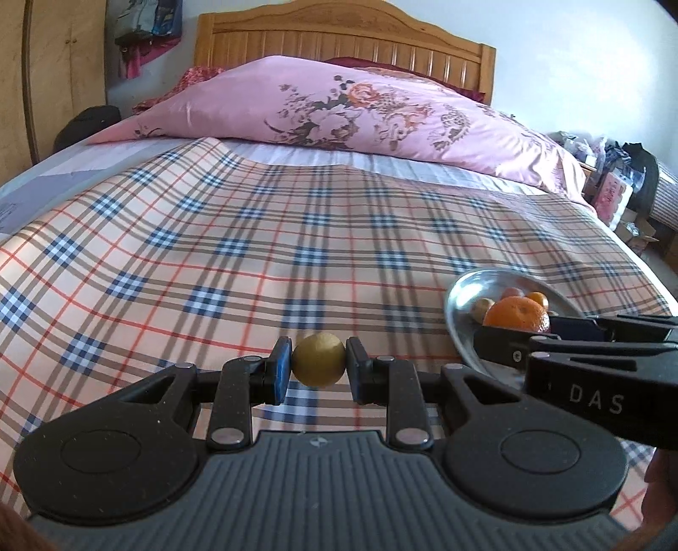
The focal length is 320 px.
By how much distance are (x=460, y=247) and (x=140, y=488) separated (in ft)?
1.50

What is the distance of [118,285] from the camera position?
0.979 feet

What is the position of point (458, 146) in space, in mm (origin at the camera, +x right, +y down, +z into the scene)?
(393, -352, 809)

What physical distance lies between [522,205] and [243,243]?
1.955 feet

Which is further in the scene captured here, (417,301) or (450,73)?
(450,73)

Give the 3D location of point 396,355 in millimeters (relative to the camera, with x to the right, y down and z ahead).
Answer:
(66, 79, 270)

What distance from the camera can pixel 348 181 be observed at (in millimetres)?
591

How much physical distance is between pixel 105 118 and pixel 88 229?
1734 mm

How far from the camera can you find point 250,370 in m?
0.10

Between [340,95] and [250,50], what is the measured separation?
4.493 feet

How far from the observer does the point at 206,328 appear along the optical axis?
0.921 ft

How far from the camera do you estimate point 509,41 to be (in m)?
1.47

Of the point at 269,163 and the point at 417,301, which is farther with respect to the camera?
the point at 269,163

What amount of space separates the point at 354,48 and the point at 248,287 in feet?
6.28

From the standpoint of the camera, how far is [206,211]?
1.509 ft

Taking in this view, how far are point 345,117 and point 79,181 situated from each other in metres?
0.69

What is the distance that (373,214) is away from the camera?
0.49 metres

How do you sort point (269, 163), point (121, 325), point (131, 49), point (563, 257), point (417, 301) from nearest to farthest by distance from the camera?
point (121, 325)
point (417, 301)
point (563, 257)
point (269, 163)
point (131, 49)

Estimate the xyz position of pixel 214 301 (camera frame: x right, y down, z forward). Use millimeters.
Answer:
(-112, 34, 310)

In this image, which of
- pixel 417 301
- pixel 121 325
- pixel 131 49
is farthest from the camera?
pixel 131 49

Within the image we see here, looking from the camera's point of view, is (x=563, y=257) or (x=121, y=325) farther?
(x=563, y=257)

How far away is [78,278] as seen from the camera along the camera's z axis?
0.27m

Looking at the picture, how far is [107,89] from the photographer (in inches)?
67.09
